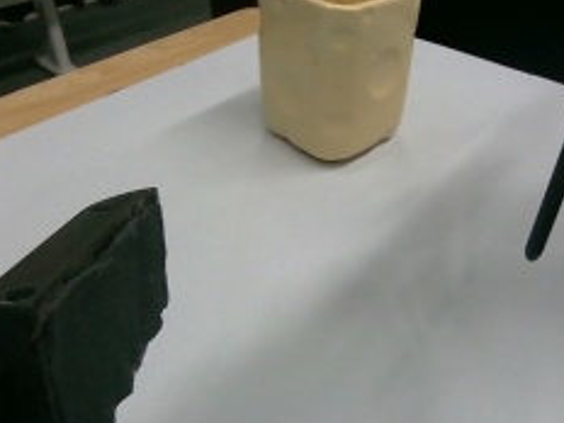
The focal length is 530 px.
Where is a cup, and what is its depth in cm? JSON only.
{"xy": [309, 64], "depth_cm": 32.2}
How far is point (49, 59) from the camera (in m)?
1.766
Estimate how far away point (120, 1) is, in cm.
228.5
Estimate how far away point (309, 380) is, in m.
0.238
